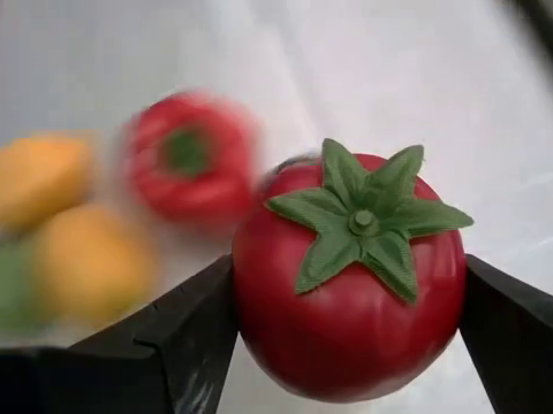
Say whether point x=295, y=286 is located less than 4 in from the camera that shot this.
yes
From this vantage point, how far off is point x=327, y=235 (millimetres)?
85 mm, roughly.
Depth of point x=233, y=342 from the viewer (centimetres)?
About 10.1 cm.
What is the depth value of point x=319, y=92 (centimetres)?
Around 29.0 cm.
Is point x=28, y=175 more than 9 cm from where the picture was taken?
yes
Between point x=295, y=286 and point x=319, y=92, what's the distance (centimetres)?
Straight line: 23.6 cm.
